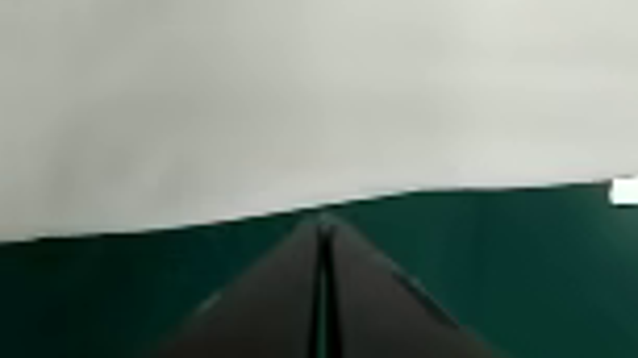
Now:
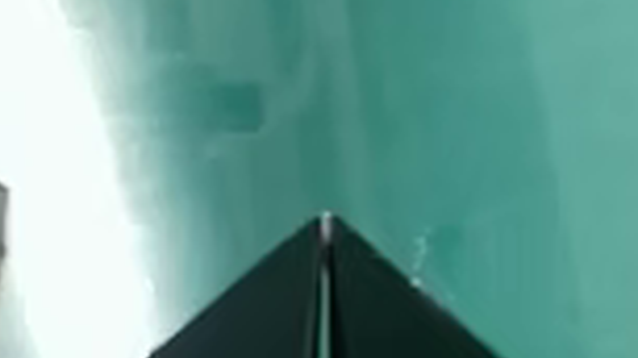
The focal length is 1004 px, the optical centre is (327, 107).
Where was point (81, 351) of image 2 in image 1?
out of view
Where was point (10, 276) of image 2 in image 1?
out of view
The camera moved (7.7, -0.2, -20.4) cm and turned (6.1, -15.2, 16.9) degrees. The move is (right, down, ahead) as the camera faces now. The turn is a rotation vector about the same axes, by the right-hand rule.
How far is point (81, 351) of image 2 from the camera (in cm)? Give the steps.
Match in image 1: out of view, so can't triangulate
Depth ≈ 46.3 cm
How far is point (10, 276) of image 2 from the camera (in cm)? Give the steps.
Match in image 1: out of view, so can't triangulate
Depth ≈ 45.7 cm
